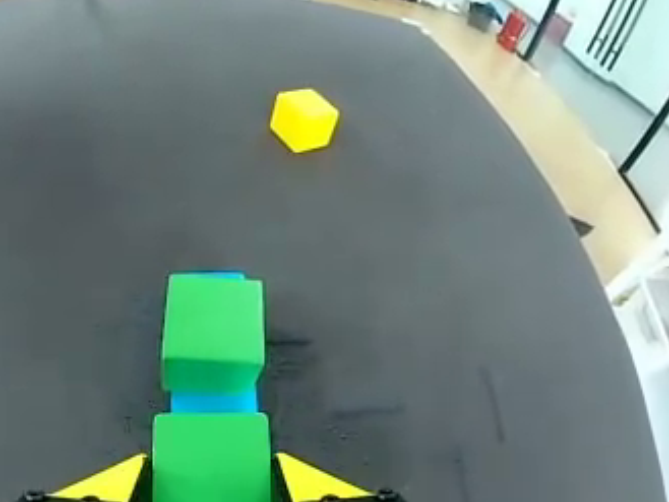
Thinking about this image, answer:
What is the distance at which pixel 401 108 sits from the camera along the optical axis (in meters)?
0.38

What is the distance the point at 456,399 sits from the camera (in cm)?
20.6

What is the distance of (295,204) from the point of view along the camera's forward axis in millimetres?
252

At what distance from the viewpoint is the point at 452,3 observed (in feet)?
13.59

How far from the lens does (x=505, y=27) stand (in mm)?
3897

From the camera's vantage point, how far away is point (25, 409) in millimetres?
131

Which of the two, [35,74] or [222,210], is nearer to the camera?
[222,210]

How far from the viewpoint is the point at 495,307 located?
0.26 m

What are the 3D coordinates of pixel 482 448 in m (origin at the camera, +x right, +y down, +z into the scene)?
(0.081, 0.095, 0.194)

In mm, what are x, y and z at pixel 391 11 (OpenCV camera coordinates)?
(616, -2095, 3354)

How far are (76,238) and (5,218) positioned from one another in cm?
4.7

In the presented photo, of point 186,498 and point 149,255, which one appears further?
point 149,255

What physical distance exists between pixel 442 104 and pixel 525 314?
0.24 m

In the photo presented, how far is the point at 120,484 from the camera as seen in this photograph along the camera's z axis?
75 mm

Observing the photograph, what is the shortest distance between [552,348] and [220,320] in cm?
22.8

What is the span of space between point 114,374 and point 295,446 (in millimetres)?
82

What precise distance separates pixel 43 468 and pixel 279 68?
350 mm

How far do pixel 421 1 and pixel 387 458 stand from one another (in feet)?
15.76

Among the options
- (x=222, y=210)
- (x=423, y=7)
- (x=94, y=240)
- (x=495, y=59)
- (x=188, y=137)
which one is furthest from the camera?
(x=423, y=7)

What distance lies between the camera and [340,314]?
214 millimetres

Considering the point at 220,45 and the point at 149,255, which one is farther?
the point at 220,45

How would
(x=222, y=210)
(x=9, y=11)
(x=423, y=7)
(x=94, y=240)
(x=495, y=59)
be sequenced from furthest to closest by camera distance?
(x=423, y=7) → (x=495, y=59) → (x=9, y=11) → (x=222, y=210) → (x=94, y=240)

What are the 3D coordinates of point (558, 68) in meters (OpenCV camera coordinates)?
(2.393, -1.883, 3.702)
